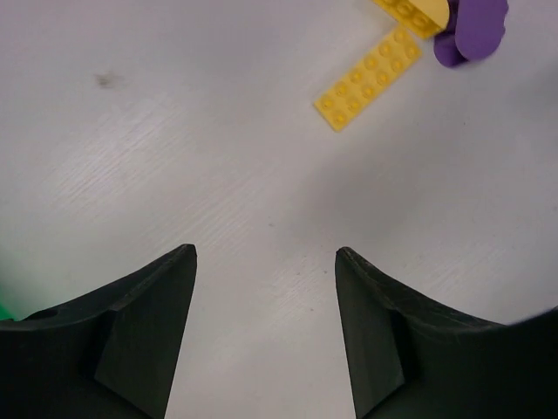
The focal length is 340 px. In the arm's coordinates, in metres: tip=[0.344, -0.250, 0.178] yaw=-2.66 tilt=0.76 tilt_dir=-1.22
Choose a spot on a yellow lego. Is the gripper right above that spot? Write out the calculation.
Yellow lego: at (396, 52)
Where the gripper would land: (248, 211)
Gap right in the image: about 0.123 m
Gap up in the image: about 0.133 m
Image right, in the arm's axes = (cos(yaw), sin(yaw)) = (cos(-2.66), sin(-2.66)) = (-0.886, -0.463)
Image up, in the arm's axes = (-sin(yaw), cos(yaw)) = (0.463, -0.886)
Move = gap right * image right + gap up * image up = 0.123 * (-0.886, -0.463) + 0.133 * (0.463, -0.886) = (-0.047, -0.175) m
Target = tip + move = (0.344, -0.250) + (-0.047, -0.175) = (0.297, -0.425) m
Distance to move = sqrt((-0.047)^2 + (-0.175)^2) = 0.181 m
Lined up (within 0.02 m)? 0.181 >= 0.02, so no
